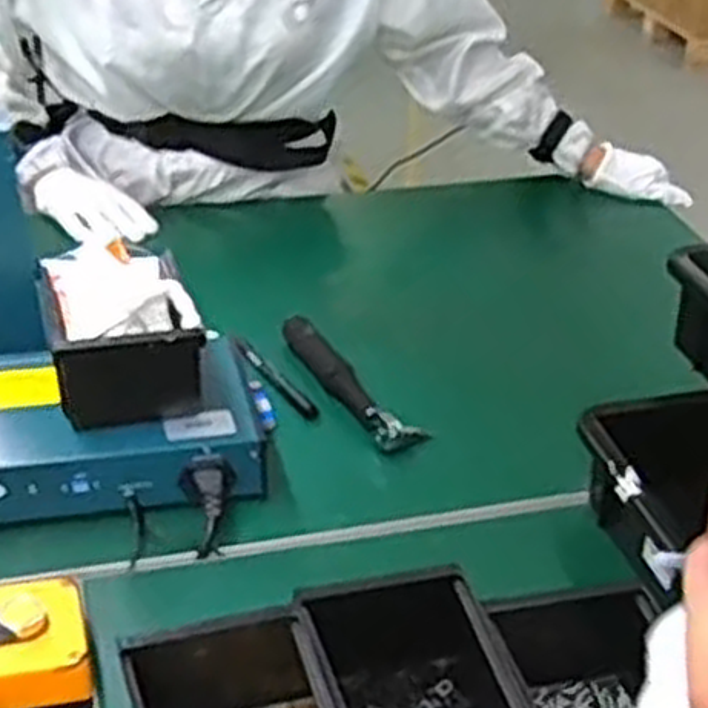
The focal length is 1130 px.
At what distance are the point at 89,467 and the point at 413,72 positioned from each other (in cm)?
68.7

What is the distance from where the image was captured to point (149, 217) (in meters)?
1.21

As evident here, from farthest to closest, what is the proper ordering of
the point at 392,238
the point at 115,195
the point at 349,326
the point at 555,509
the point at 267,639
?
the point at 392,238 → the point at 115,195 → the point at 349,326 → the point at 555,509 → the point at 267,639

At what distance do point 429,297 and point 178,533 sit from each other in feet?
1.30

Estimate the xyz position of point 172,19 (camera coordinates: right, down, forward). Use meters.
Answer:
(-0.171, -0.313, 1.130)

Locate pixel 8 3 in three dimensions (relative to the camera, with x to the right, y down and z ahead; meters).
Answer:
(-0.340, -0.340, 1.183)

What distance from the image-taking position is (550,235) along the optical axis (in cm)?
137.2

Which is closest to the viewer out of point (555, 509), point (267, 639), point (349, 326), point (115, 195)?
point (267, 639)

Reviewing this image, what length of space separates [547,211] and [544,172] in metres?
0.04

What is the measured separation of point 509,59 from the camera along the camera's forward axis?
132.9 centimetres

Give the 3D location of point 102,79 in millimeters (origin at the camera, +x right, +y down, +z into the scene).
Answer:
(-246, -265, 1162)

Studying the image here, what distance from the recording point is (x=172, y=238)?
123.2 cm

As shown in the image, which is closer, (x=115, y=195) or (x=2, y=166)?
(x=2, y=166)

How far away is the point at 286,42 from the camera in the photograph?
3.858ft

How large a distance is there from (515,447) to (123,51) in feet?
1.83

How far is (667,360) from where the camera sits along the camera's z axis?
868 millimetres

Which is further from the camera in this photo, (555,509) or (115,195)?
(115,195)

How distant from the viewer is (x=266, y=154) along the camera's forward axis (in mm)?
1271

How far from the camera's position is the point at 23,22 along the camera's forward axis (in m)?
1.18

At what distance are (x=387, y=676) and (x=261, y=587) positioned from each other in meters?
0.12

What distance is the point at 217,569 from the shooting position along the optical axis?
770mm

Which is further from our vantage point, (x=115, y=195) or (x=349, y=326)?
(x=115, y=195)

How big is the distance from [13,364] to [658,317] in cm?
50.1
